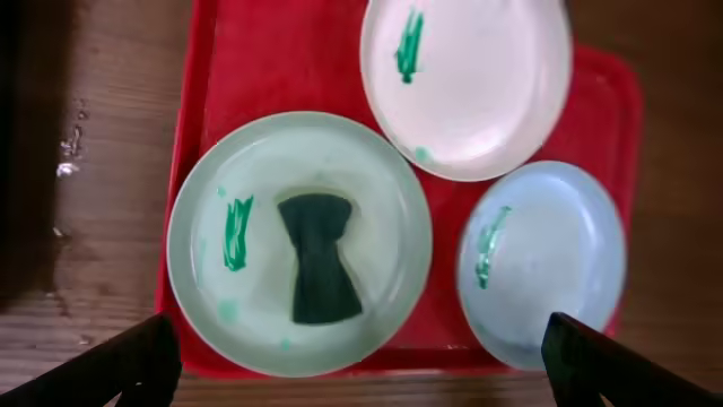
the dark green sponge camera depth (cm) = 25
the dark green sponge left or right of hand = left
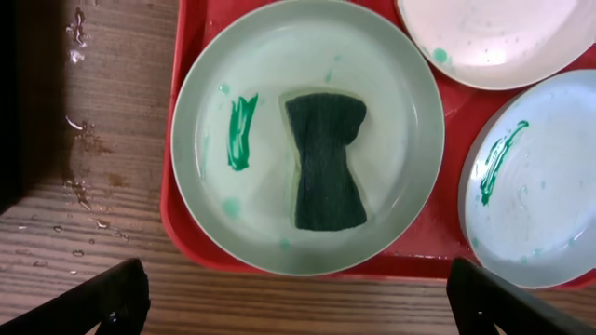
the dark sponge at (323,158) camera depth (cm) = 20
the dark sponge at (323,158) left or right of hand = right
